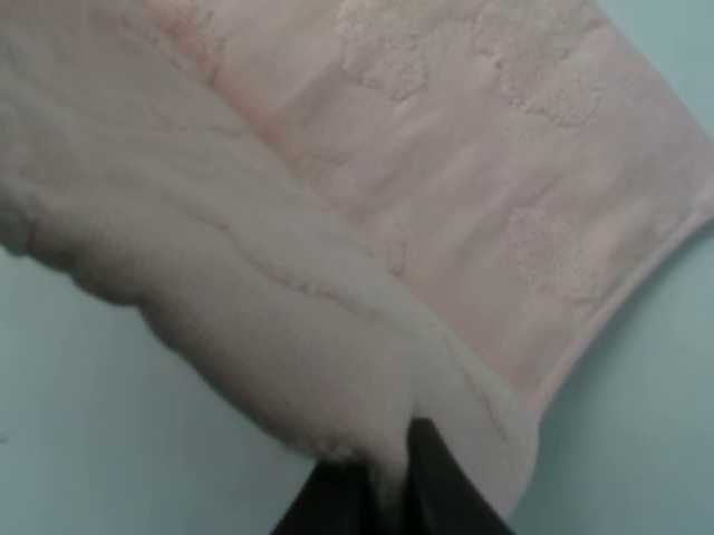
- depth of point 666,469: 23 cm
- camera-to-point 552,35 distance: 23 cm
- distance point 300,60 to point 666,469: 18 cm
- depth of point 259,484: 21 cm
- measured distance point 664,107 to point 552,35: 5 cm
